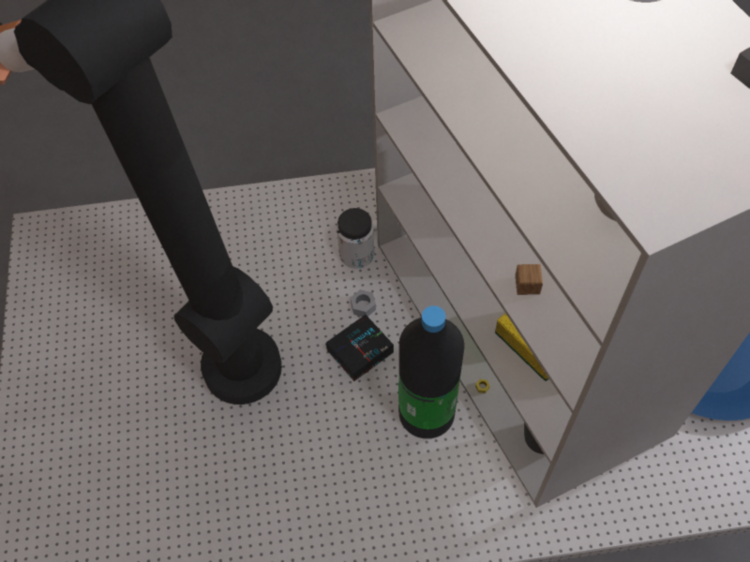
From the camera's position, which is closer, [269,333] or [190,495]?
[190,495]

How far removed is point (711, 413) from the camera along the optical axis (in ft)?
4.435

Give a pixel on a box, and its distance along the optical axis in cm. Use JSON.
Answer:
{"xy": [359, 347], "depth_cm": 141.3}

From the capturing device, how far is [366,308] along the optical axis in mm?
1461

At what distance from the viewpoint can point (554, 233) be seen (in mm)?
935

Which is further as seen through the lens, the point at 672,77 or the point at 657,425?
the point at 657,425

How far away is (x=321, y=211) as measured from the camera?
1.591 m

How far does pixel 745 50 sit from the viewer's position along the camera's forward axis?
79.9cm

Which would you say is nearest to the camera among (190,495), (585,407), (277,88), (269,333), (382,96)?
(585,407)

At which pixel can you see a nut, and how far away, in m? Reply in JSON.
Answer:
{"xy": [363, 297], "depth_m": 1.484}

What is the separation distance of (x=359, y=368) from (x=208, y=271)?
0.356 metres

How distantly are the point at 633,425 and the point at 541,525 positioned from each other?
0.740ft

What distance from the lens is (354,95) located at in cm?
282.3

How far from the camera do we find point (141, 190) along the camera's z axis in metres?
1.000

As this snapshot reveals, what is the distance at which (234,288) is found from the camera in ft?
3.940

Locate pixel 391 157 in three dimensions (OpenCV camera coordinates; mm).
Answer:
(25, -188, 1350)

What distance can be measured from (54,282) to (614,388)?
0.987 m

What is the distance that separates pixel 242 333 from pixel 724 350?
2.083 feet

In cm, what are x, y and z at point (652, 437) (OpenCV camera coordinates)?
(40.4, 22.9, 129.0)
